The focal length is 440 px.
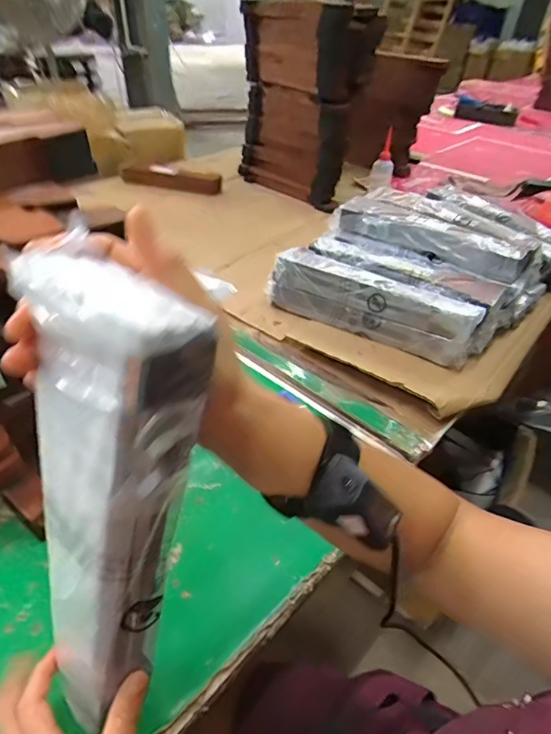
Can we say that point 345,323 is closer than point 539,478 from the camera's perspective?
Yes

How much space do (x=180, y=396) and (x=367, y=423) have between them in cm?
49.9

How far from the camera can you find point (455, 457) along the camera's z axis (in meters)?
1.246

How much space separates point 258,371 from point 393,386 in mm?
218

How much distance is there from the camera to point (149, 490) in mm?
221

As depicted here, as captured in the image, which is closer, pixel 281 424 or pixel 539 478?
pixel 281 424

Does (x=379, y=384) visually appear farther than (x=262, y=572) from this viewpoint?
Yes

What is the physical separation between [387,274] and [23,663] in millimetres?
738

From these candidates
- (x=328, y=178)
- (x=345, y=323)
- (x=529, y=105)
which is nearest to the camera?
(x=345, y=323)

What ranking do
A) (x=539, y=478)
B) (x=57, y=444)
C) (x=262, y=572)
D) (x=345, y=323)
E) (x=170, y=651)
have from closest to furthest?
1. (x=57, y=444)
2. (x=170, y=651)
3. (x=262, y=572)
4. (x=345, y=323)
5. (x=539, y=478)

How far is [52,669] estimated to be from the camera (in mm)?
327

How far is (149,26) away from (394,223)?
2.208 metres

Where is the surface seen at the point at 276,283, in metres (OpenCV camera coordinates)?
(0.002, -0.155, 0.836)

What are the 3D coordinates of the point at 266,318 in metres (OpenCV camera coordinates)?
(-0.017, -0.091, 0.843)

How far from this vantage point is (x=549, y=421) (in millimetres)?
1357

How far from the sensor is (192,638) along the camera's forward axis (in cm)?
45.2

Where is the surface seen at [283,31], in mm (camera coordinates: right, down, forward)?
(18, -755, 1031)

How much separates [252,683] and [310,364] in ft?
1.510

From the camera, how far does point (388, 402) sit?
2.293ft

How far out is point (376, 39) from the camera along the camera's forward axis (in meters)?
1.087

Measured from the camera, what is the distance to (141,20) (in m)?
2.306

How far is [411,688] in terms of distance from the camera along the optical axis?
0.497 meters

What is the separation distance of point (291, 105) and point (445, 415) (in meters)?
0.908
